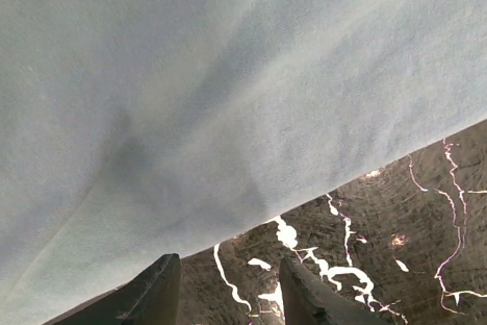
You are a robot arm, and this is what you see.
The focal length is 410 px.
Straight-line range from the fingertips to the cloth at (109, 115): 69 millimeters.
